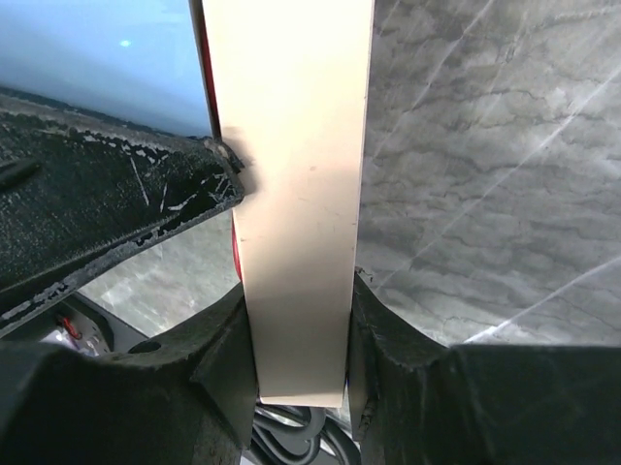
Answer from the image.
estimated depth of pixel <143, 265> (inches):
11
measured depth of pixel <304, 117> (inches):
3
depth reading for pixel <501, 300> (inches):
5
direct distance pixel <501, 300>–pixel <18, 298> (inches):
5
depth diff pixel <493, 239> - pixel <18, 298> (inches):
2
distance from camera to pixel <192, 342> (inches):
3
